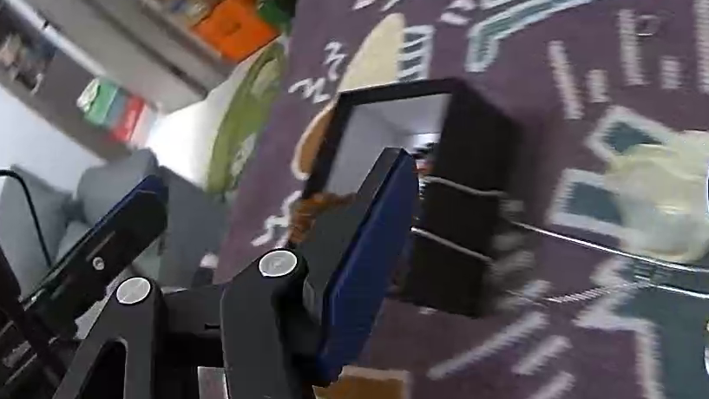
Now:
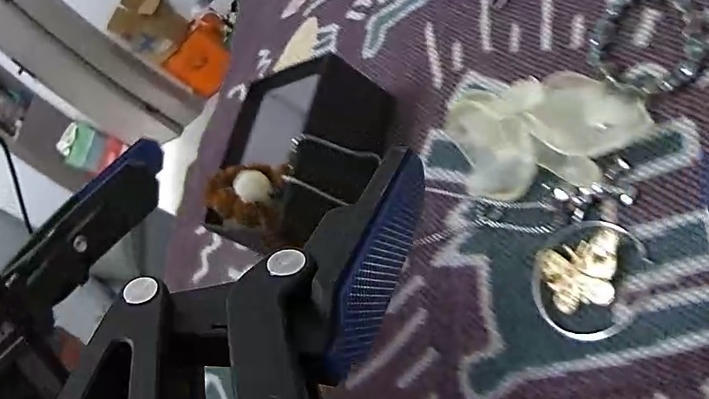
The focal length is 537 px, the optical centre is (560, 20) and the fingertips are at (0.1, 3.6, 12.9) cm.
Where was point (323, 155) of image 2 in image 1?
[449, 198]
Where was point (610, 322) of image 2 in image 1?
out of view
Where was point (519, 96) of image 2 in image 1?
[694, 148]
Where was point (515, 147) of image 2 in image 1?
[690, 204]
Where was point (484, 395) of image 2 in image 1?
out of view
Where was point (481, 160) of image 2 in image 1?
[644, 214]
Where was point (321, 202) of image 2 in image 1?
[444, 251]
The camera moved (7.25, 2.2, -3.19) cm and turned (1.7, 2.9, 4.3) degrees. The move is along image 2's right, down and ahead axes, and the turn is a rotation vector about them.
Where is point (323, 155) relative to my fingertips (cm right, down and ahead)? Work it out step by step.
In image 1: (449, 198)
Lens distortion: too large to triangulate
Estimated depth ≈ 27.0 cm
Right of the camera ≈ -13.2 cm
Down from the camera ≈ 7.5 cm
From the fingertips = (right, down, depth) − fingertips = (-13.2, 7.5, 27.0) − (0.1, 3.6, 12.9) = (-13.3, 3.9, 14.1) cm
Between the fingers? no
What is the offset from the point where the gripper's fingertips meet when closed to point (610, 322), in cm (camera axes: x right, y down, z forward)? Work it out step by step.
In image 1: out of view, so can't triangulate
Estimated depth ≈ 18.6 cm
Right of the camera ≈ 2.0 cm
Down from the camera ≈ 11.8 cm
From the fingertips = (right, down, depth) − fingertips = (2.0, 11.8, 18.6) − (0.1, 3.6, 12.9) = (1.9, 8.2, 5.7) cm
Between the fingers? no
